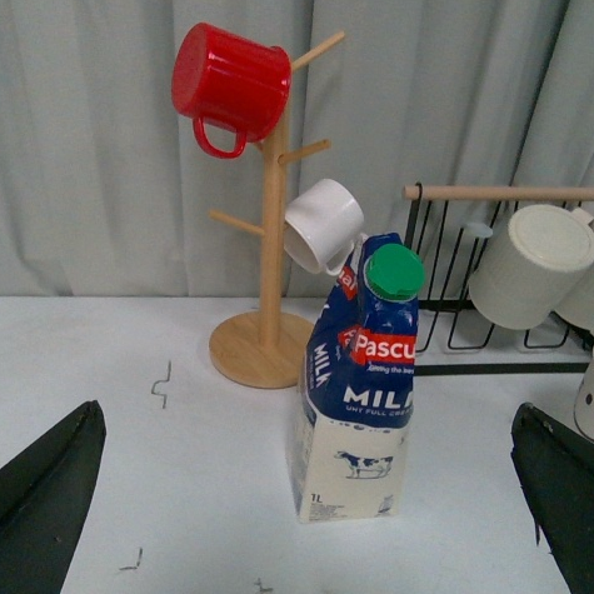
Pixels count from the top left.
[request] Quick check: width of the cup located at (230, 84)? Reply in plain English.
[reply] The real width of the cup located at (230, 84) is roughly 8.8 cm.
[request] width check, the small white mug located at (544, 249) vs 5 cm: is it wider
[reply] yes
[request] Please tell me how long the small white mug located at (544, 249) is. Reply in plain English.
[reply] The length of the small white mug located at (544, 249) is about 12.6 cm.
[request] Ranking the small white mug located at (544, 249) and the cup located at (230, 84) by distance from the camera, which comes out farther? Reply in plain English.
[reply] Looking at the small white mug located at (544, 249) and the cup located at (230, 84), the one further back is the small white mug.
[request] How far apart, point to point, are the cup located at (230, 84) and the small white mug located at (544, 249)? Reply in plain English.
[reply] The Euclidean distance from the cup located at (230, 84) to the small white mug located at (544, 249) measures 29.1 cm.
